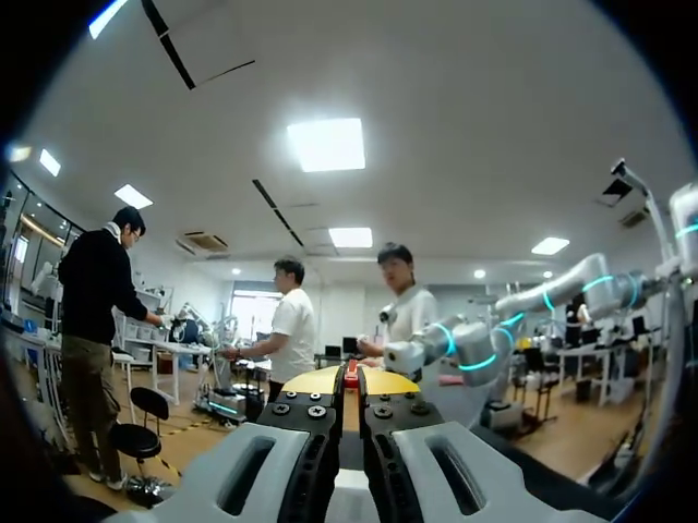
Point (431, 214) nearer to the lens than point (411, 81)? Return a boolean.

False

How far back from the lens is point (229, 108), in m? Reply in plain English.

Approximately 1.26 meters.

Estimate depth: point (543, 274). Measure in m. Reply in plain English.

Its depth is about 4.36 meters.

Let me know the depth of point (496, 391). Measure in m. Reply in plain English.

Close to 1.88 meters.

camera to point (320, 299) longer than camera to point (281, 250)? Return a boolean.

True

